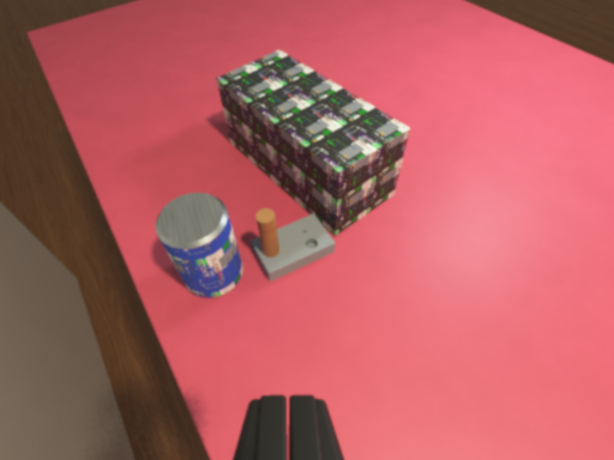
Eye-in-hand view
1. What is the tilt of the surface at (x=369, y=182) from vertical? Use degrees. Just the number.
0
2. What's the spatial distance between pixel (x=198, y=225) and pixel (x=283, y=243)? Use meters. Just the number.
0.13
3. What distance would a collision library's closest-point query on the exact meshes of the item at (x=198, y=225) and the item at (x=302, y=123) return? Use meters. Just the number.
0.11
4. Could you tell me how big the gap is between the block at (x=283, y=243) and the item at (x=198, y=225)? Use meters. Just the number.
0.02
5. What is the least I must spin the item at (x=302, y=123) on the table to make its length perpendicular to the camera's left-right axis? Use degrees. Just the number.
38
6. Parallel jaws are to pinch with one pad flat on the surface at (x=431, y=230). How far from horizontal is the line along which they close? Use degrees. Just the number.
90
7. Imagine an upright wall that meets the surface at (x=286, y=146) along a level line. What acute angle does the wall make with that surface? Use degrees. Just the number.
0
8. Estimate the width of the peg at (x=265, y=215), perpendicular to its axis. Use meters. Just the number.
0.02
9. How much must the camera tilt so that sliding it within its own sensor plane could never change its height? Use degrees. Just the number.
38
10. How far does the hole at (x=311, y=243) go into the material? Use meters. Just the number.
0.01
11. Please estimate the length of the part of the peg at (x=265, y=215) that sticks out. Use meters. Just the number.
0.07
